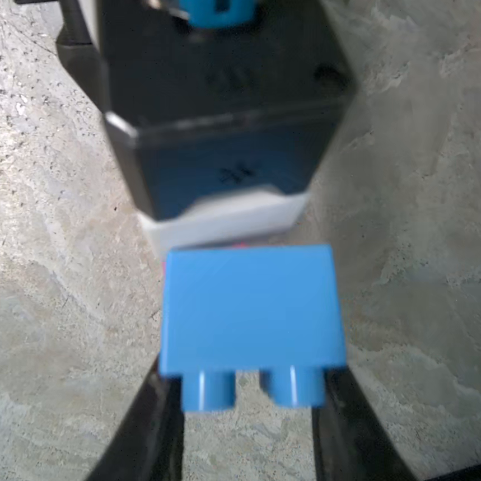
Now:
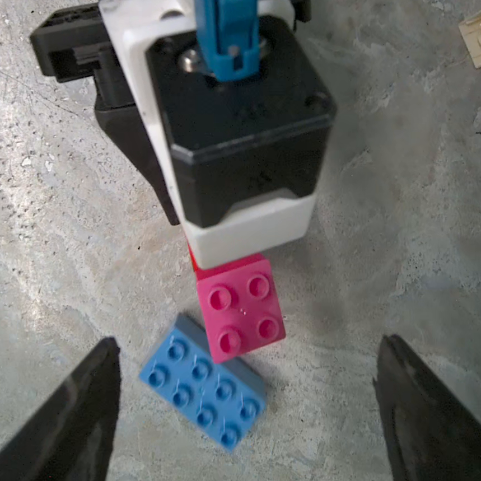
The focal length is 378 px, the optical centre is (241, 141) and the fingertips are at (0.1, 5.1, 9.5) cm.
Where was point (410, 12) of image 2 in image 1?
out of view
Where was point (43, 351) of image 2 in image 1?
[5, 305]
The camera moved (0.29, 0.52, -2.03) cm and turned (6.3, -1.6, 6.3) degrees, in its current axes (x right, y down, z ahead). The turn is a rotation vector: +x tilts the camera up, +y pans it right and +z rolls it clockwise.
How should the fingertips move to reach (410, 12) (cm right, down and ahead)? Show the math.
In image 1: out of view, so can't triangulate
Depth ≈ 25.7 cm
Right of the camera ≈ 11.4 cm
Down from the camera ≈ -8.2 cm
From the fingertips = (right, down, depth) - fingertips = (11.4, -8.2, 25.7) - (0.1, 5.1, 9.5) = (11.3, -13.3, 16.2) cm
Between the fingers? no
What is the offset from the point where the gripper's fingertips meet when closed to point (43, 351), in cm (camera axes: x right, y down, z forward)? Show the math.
In image 1: (5, 305)
Lens distortion: small, but non-square pixels can throw off triangulation
Depth ≈ 21.5 cm
Right of the camera ≈ -11.3 cm
Down from the camera ≈ 11.2 cm
From the fingertips = (right, down, depth) - fingertips = (-11.3, 11.2, 21.5) - (0.1, 5.1, 9.5) = (-11.4, 6.1, 12.0) cm
Between the fingers? no
